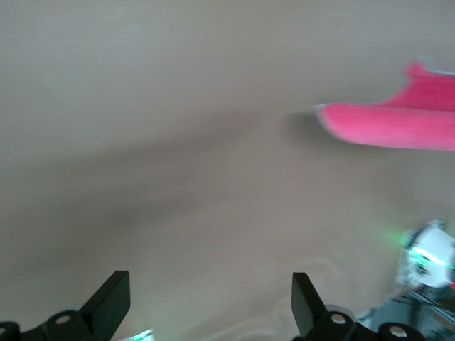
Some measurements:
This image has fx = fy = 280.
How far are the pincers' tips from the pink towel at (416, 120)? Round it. roughly 23 centimetres
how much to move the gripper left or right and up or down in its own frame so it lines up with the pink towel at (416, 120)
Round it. right: 18 centimetres; up: 10 centimetres
